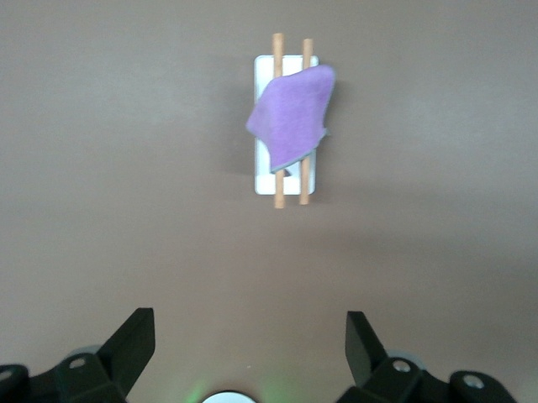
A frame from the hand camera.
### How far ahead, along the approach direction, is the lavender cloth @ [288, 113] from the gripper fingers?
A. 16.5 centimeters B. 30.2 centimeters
B.

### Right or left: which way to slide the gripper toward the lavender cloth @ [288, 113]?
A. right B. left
A.

